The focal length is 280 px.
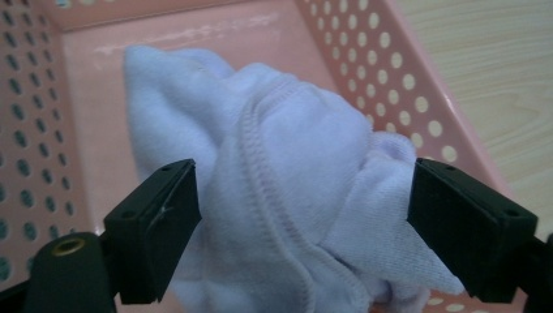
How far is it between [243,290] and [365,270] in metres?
0.056

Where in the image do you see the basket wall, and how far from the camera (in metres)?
(372, 72), 0.187 metres

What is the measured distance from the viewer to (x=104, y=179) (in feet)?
0.603

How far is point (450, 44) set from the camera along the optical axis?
272 mm

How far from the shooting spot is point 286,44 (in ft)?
0.796

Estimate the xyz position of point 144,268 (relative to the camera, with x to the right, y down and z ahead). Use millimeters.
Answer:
(-31, 26, 65)

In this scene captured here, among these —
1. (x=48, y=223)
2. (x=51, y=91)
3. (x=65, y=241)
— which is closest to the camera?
(x=65, y=241)

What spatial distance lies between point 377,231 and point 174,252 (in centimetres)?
6.9

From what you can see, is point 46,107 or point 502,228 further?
point 46,107

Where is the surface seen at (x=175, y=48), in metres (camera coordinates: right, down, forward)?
(-0.082, -0.087, 0.228)

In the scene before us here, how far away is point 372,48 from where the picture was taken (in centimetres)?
18.2

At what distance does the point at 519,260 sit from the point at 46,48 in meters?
0.260

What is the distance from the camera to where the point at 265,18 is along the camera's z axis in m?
0.250

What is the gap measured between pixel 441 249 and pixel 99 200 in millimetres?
187

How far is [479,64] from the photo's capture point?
268 millimetres

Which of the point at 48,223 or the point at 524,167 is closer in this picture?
the point at 48,223

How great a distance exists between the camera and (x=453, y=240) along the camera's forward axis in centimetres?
7.6

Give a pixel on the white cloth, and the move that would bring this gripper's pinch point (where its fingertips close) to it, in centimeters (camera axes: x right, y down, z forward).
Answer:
(281, 170), offset (-0.8, -0.2, 0.4)

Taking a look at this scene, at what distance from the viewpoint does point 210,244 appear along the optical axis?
11.3 cm
